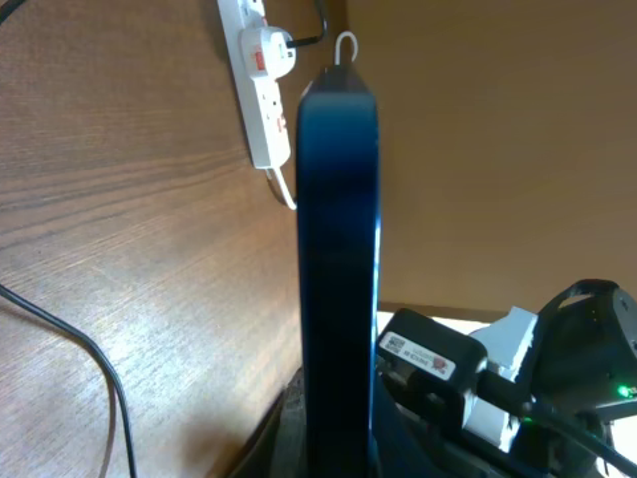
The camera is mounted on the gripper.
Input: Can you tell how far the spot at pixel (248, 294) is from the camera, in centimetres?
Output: 50.6 cm
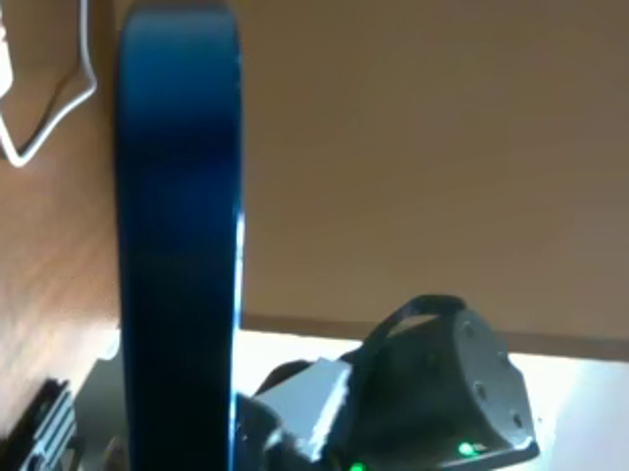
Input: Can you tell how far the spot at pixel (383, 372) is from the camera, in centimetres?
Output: 28.1 cm
